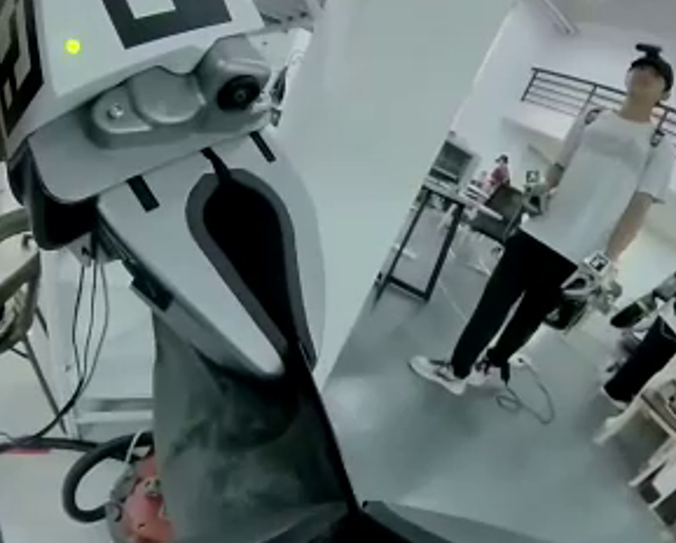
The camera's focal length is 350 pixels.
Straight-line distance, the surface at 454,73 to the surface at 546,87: 6.47 m.
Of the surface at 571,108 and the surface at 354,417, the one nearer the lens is the surface at 354,417.
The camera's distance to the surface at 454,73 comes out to 0.60 m.
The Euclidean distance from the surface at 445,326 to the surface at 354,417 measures 1.14 m.
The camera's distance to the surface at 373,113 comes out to 0.61 m.
